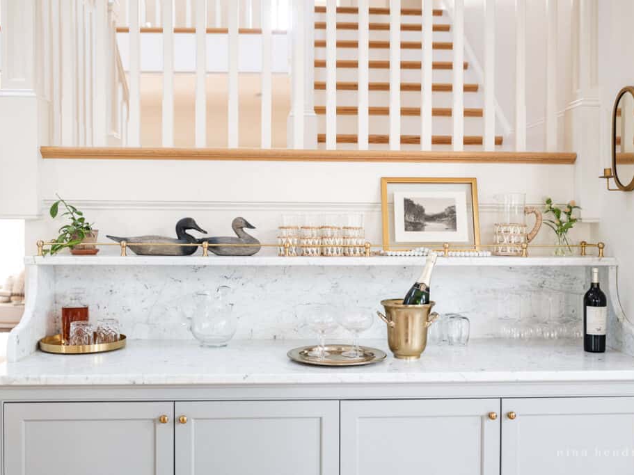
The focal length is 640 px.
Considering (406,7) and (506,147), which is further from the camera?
(406,7)

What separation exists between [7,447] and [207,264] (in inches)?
36.2

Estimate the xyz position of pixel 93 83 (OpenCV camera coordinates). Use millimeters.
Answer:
(-1106, -762, 3189)

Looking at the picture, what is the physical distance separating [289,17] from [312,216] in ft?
6.88

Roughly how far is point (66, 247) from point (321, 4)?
479 centimetres

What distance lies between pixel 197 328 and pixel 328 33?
141 cm

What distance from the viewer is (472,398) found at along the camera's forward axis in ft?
7.40

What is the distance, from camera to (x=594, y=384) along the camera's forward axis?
2276mm

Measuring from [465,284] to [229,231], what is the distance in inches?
41.7

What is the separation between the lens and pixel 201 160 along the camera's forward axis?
8.97 feet

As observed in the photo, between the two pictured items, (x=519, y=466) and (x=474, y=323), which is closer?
(x=519, y=466)

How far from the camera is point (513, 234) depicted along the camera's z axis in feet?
8.84

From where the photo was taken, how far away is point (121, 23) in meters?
5.68

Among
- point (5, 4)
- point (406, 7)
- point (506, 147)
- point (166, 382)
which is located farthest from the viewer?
point (406, 7)

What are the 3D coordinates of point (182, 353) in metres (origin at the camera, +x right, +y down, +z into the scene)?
(-0.52, 0.45, 2.50)

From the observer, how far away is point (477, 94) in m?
4.67

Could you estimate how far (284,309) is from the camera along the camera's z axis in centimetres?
278

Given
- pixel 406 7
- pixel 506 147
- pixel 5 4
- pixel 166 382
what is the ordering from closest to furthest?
pixel 166 382
pixel 5 4
pixel 506 147
pixel 406 7

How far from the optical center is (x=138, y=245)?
2.55m

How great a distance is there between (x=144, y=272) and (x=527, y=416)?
1.63m

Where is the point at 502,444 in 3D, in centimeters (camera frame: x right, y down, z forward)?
(65, 73, 226)

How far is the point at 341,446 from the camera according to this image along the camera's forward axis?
222cm
